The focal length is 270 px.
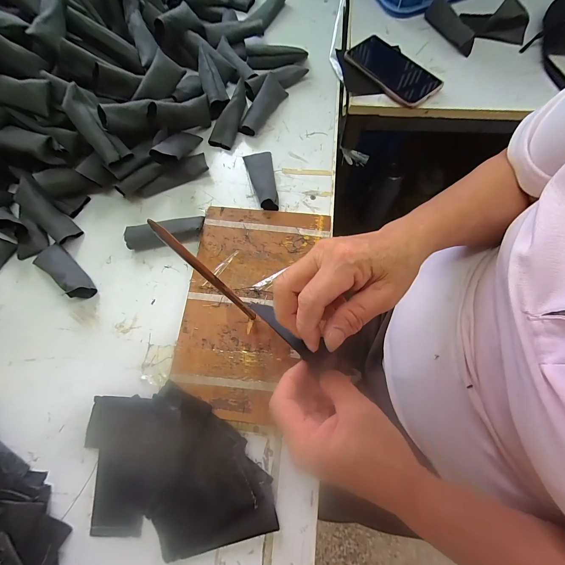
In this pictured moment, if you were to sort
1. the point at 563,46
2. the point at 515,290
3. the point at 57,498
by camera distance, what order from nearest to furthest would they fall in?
1. the point at 515,290
2. the point at 57,498
3. the point at 563,46

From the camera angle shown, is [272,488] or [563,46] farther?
[563,46]

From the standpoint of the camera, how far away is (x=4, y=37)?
0.35 metres

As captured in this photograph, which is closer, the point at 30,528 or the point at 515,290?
the point at 515,290

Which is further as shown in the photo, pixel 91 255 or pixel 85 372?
pixel 91 255

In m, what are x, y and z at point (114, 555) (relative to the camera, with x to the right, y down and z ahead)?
(-0.175, 0.283, 0.281)

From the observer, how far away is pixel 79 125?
0.36 m

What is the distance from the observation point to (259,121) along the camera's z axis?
1.386ft

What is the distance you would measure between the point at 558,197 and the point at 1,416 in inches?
23.10

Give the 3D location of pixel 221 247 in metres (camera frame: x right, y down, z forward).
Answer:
(-0.084, -0.048, 0.371)

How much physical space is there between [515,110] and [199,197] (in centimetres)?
51.7

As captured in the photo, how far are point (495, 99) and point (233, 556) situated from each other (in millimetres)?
713

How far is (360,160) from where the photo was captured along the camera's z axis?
0.55 meters

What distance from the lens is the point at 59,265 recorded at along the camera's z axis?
36.3cm

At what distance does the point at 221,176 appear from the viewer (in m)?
0.42

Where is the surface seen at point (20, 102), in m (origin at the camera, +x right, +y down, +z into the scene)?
(-0.347, -0.238, 0.358)

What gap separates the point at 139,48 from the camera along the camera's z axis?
17.55 inches

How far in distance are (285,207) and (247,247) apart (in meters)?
0.09

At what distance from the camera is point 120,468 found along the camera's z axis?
0.982 ft

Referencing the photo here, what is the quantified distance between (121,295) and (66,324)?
7.8 centimetres

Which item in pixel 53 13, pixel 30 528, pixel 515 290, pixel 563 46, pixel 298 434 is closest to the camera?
pixel 298 434

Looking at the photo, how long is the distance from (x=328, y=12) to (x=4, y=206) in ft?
2.19

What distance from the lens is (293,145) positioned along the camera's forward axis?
1.422 feet
